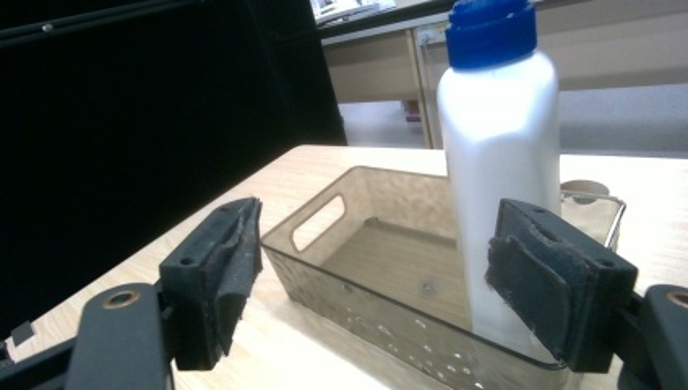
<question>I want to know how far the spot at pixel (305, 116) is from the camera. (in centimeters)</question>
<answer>157.8 cm</answer>
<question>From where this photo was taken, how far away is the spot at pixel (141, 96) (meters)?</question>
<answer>1.211 m</answer>
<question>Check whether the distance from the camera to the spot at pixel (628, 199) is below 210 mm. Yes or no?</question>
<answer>No</answer>
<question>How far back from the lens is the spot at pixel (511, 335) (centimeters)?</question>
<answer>18.5 cm</answer>
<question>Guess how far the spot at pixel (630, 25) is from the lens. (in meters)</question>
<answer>1.137 m</answer>
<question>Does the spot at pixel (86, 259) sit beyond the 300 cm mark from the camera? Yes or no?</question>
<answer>No</answer>
